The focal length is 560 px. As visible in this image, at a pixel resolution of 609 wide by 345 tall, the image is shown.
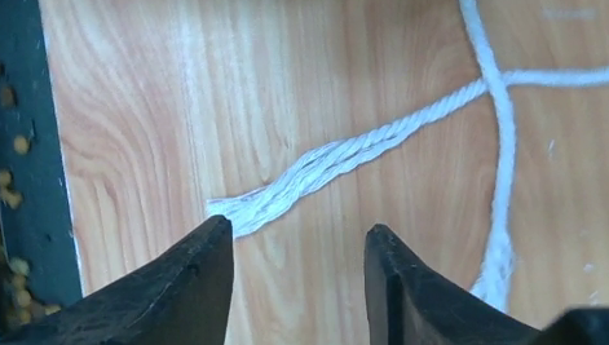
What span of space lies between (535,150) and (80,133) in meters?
0.18

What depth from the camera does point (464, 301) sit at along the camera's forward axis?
90 millimetres

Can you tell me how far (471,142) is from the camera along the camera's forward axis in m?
0.23

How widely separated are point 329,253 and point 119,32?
0.402 feet

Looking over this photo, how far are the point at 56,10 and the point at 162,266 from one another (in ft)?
0.51

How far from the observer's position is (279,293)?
229mm

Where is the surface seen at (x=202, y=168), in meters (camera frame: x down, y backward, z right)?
(-0.002, -0.225, -0.041)

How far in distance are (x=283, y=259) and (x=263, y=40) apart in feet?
0.29

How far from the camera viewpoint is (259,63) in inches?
8.79

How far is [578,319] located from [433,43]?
0.20m

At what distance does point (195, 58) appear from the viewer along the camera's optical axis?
22.3 centimetres

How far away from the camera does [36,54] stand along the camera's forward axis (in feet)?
0.79

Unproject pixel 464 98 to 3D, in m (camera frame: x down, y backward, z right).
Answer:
(-0.030, -0.225, 0.066)

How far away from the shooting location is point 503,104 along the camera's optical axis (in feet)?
0.74

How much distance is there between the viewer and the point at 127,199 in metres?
0.23

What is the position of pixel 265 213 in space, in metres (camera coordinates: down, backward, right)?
(0.017, -0.225, -0.015)

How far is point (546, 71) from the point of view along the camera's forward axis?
0.22 m

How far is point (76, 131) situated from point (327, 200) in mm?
105
